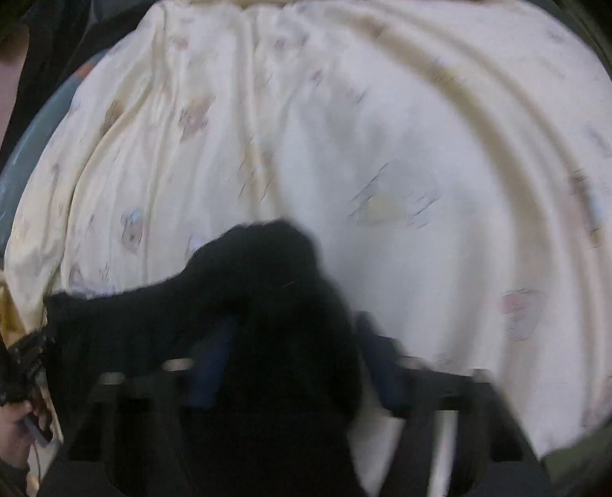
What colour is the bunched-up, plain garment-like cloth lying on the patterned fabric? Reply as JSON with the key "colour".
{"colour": "black"}
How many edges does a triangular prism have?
Nine edges
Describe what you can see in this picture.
A dark piece of cloth lies on a pale, wrinkled fabric printed with small cartoon-like figures, with gripper fingers at the bottom and part of a hand holding a dark device at the left edge.
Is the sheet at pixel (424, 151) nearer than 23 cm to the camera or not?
yes
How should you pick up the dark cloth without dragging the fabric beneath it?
Pinch a raised fold of the dark cloth and lift it straight up slowly.
